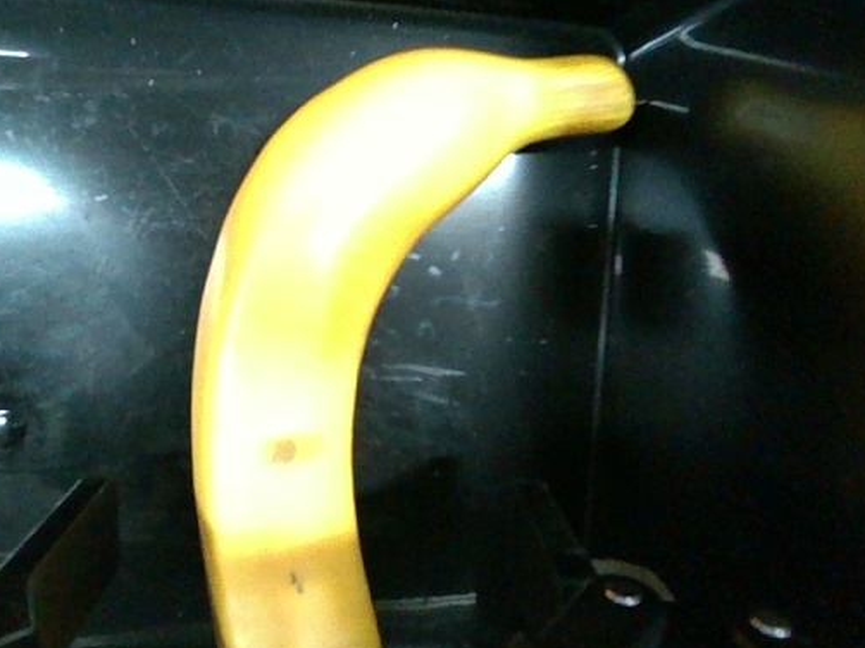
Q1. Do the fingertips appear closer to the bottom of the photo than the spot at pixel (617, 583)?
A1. No

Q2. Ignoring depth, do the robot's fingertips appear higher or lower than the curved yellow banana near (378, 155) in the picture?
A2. Lower

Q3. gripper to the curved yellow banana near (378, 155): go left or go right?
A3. Right

